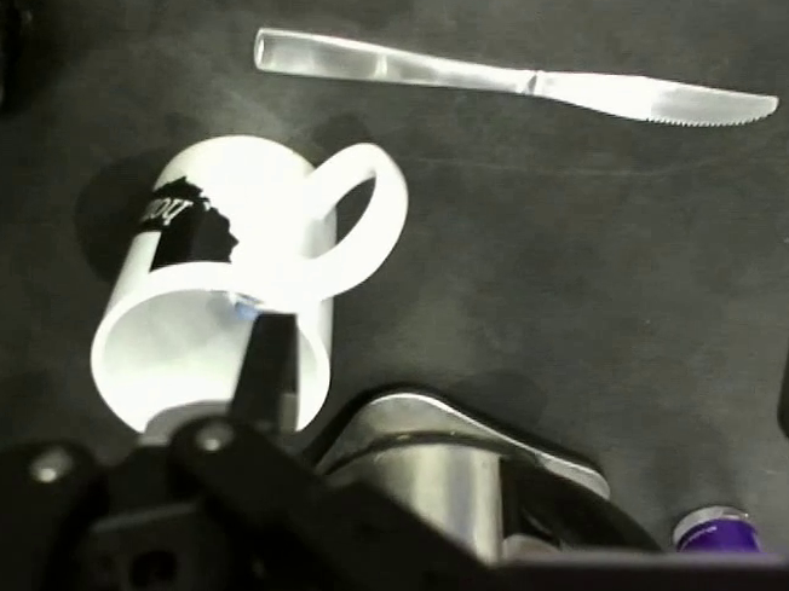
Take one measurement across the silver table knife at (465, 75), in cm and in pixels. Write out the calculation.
Actual size: about 21.8 cm
Edge pixels: (255, 48), (767, 115)
Size in the image = sqrt((767 - 255)^2 + (115 - 48)^2) = 516 px
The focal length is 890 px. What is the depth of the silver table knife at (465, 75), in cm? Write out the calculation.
Depth = focal length * actual size / size in the image = 890 * 21.8 / 516 = 37.6 cm
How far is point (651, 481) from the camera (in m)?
0.512
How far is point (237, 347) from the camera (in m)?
0.367
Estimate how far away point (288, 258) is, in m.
0.317
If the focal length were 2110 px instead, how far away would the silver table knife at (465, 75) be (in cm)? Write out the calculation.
Depth = focal length * actual size / size in the image = 2110 * 21.8 / 516 = 89.1 cm
